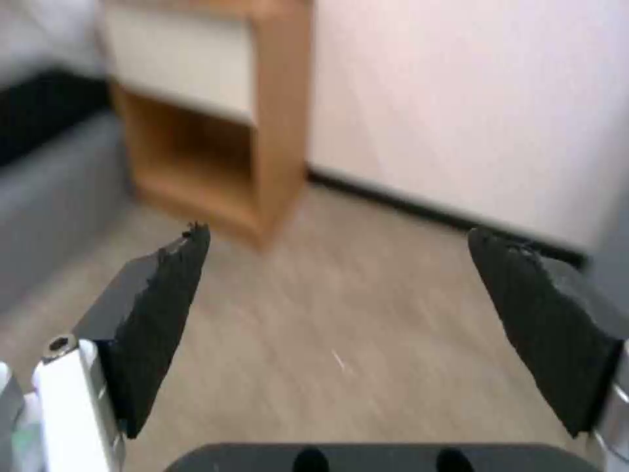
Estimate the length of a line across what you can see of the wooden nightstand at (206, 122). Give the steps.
Real size ≈ 48.3 cm
Edges: (124, 122), (307, 122)
Apparent size = 307 - 124 = 183 px
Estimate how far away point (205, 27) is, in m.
0.614
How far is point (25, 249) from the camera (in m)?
0.641
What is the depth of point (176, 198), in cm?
85.3
